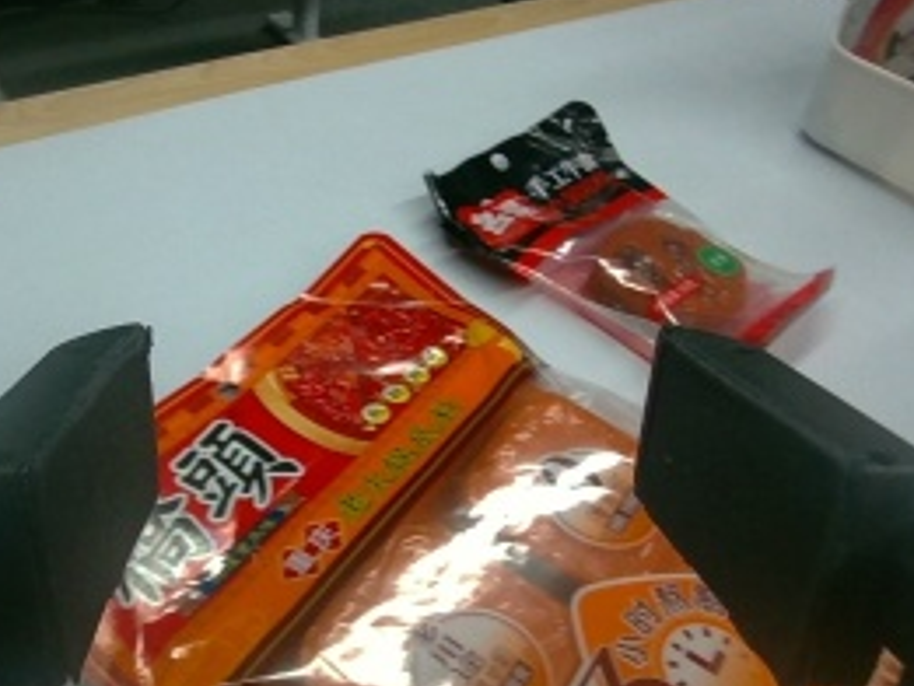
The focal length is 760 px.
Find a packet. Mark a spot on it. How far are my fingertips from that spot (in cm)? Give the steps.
Where the fingertips would meet: at (386, 370), depth ≈ 10.8 cm
Packet: at (548, 204), depth ≈ 33.9 cm
Forward = object depth - fingertip depth = 33.9 - 10.8 = 23.1 cm
Right of the fingertips ≈ 8.2 cm
Down from the fingertips ≈ -8.4 cm
Straight-line distance = √(forward² + right² + down²) = √(23.1² + 8.2² + (-8.4)²) = 25.9 cm
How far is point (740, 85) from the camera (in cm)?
45.8
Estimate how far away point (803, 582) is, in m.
0.077
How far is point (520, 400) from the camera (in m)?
0.249
